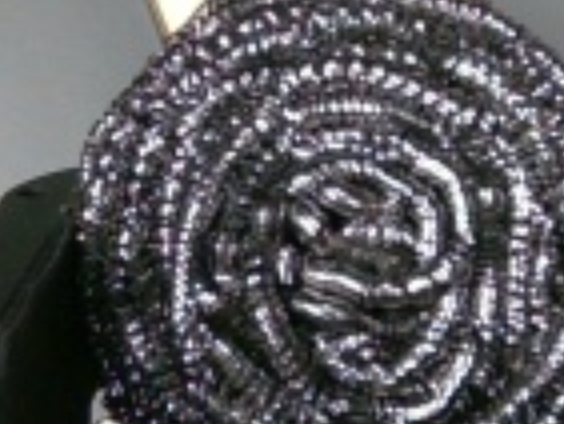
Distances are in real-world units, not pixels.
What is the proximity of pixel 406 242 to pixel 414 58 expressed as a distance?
0.02 meters

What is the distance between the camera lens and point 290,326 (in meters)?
0.08

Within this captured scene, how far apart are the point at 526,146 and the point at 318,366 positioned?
0.092 ft

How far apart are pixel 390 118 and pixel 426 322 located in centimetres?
1.9

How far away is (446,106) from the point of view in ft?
0.26

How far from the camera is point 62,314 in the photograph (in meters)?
0.08

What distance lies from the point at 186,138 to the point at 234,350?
20 millimetres

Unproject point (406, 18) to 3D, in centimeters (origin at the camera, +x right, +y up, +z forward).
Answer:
(1.2, 1.8, 8.1)

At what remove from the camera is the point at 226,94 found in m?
0.08

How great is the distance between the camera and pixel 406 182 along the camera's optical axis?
0.08m

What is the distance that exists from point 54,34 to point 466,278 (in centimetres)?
7.7

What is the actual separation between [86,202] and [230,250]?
0.02 metres

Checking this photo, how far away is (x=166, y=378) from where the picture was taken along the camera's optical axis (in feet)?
0.27

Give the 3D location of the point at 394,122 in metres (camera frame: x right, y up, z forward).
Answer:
(0.010, 0.008, 0.080)

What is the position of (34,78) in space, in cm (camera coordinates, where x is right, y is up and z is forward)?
(-3.7, 2.0, 12.9)

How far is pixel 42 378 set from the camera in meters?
0.08

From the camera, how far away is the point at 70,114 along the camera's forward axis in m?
0.13

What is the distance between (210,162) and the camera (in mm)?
82
